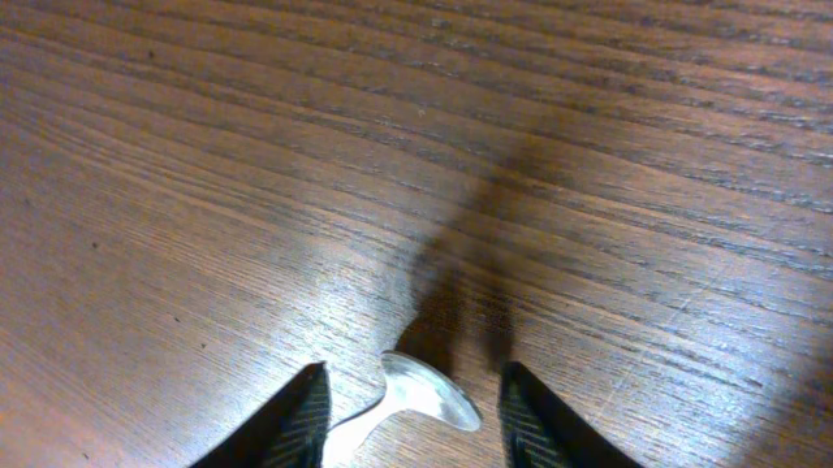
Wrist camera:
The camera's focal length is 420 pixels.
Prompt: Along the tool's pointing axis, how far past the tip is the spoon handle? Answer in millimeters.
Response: ~23 millimeters

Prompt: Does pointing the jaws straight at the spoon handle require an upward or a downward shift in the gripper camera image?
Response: Down

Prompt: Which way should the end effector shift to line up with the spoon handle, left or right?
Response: Left

